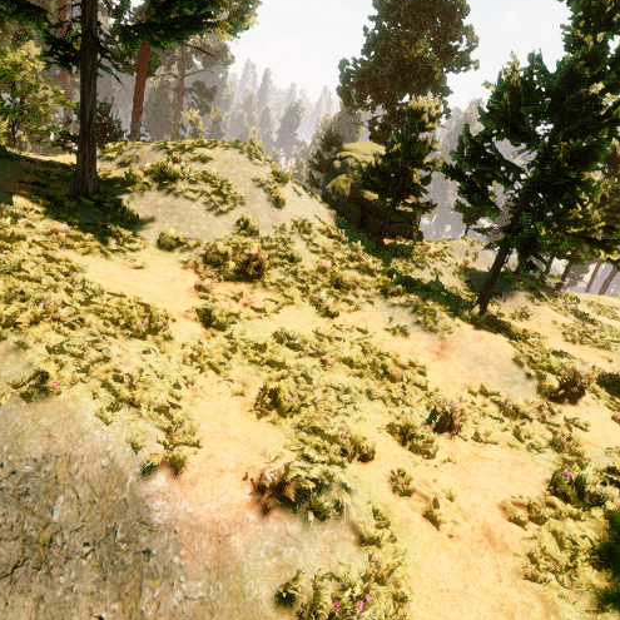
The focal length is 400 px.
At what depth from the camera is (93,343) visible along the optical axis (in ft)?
19.4

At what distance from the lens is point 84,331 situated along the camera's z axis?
20.2 ft

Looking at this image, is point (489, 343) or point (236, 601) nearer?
point (236, 601)

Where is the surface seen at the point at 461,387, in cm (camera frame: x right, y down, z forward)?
(330, 168, 848)

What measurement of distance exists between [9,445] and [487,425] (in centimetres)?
713

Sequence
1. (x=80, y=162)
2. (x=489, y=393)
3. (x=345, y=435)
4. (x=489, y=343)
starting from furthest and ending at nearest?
(x=80, y=162)
(x=489, y=343)
(x=489, y=393)
(x=345, y=435)

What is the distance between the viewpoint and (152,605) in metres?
3.91

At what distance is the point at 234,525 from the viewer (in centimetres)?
419

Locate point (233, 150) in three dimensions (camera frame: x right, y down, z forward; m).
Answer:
(-2.59, -5.52, 14.01)

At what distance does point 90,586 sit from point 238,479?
61.5 inches

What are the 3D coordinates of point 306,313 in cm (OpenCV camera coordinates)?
(-6, 8, 992)

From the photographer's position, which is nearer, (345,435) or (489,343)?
(345,435)

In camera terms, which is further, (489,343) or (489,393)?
(489,343)

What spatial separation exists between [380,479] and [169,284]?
6525 mm

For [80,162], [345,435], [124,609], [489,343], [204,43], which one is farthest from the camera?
[204,43]

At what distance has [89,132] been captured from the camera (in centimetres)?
1029

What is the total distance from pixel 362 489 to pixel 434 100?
1491 cm

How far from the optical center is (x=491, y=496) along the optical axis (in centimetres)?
546

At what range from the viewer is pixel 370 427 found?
6.53 meters

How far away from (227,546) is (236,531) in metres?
0.15

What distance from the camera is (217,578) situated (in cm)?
404

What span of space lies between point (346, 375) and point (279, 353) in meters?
1.38

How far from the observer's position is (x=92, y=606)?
155 inches
